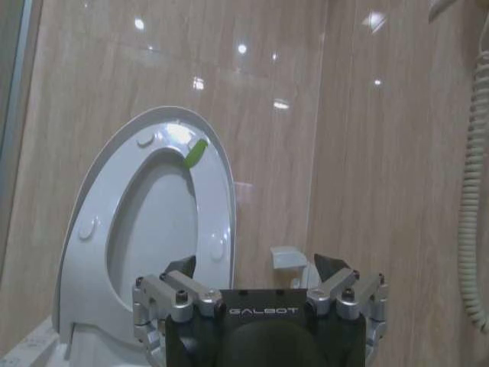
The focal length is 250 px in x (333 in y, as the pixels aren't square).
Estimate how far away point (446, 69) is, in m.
0.415
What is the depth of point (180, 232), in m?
0.642
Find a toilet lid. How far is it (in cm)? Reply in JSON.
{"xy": [155, 204], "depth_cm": 64.7}
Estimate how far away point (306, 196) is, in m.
0.897
